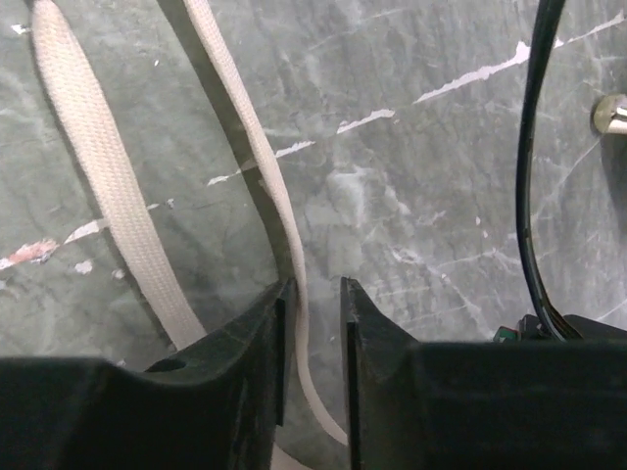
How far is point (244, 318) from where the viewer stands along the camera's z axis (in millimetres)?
104

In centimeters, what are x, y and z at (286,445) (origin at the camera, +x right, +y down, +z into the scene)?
(-1.0, 8.2, 16.6)

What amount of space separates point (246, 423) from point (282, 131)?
0.095 metres

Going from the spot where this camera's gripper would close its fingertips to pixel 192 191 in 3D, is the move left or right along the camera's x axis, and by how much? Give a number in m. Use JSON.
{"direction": "left", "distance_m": 0.038}

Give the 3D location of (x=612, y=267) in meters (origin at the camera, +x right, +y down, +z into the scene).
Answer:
(0.244, 0.027, 0.333)

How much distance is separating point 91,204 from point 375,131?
10.4cm

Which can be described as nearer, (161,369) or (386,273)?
(161,369)

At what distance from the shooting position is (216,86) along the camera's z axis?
129 millimetres

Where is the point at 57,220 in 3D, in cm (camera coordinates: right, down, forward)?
(-6.5, -0.4, 11.1)

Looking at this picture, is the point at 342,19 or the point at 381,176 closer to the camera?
the point at 342,19

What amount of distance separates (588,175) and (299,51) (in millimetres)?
240

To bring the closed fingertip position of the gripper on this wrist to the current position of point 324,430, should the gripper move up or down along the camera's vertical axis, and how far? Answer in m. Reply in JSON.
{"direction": "down", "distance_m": 0.063}

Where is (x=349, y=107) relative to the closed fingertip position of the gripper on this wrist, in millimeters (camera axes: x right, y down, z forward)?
(12, -66, 9)

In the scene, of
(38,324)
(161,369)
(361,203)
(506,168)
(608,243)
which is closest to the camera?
(161,369)

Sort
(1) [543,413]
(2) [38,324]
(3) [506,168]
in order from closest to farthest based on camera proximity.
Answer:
(1) [543,413] → (2) [38,324] → (3) [506,168]

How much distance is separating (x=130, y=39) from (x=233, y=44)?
3.0 centimetres

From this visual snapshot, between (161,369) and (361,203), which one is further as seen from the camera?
(361,203)

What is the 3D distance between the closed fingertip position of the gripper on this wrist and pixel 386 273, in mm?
45

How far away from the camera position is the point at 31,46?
103 millimetres

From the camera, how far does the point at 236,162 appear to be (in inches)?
5.38

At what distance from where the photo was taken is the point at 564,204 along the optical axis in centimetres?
26.9

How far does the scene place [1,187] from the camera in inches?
4.09

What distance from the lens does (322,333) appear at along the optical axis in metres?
0.168

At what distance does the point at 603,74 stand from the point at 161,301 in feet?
1.011

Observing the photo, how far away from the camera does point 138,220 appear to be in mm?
122

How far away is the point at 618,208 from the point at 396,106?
25.8 centimetres

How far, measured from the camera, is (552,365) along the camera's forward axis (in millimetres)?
32
